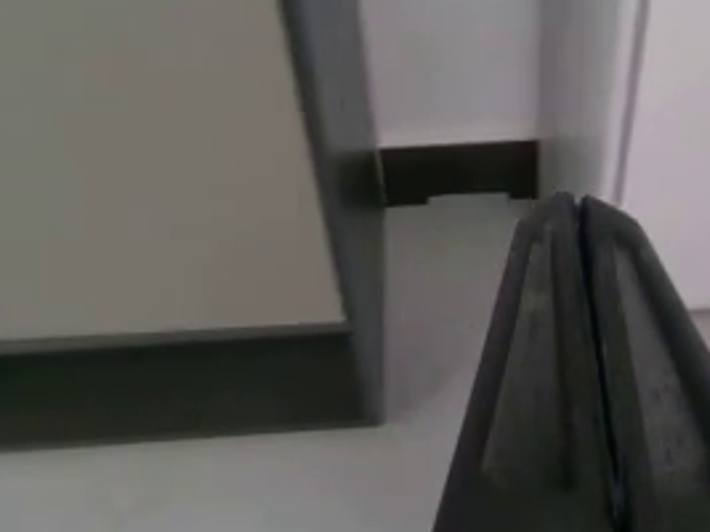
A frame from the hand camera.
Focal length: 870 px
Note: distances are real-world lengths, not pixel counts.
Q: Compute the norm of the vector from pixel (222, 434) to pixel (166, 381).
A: 5.1 cm.
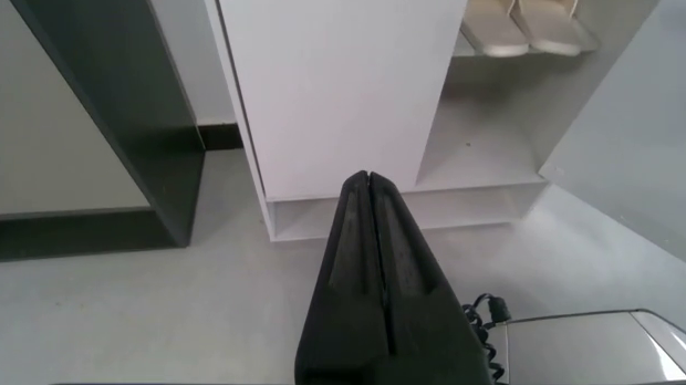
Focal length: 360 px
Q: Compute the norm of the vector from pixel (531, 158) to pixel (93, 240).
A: 67.8 cm.
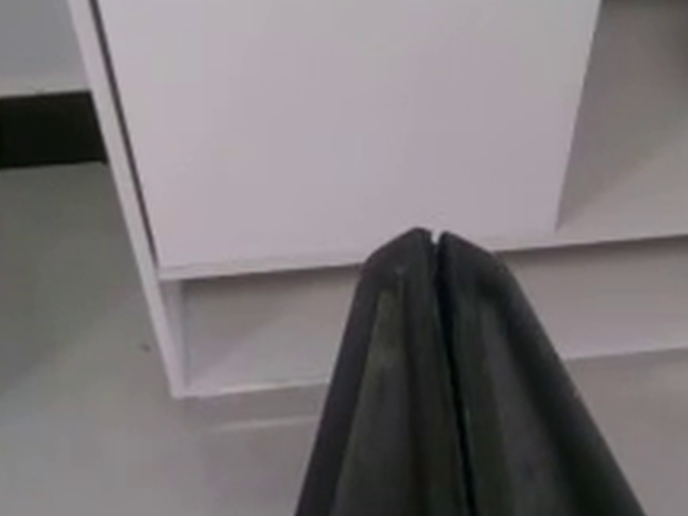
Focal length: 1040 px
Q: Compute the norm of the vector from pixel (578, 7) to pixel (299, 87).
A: 12.5 cm.
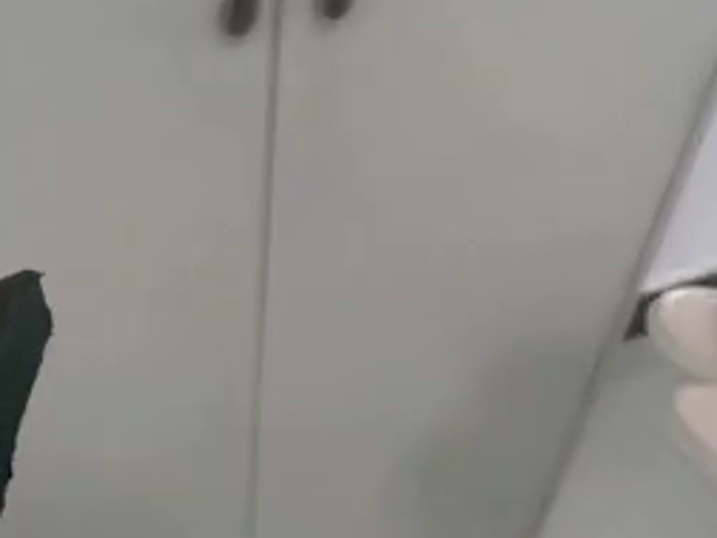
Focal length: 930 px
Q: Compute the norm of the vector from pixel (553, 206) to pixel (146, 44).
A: 19.6 cm.
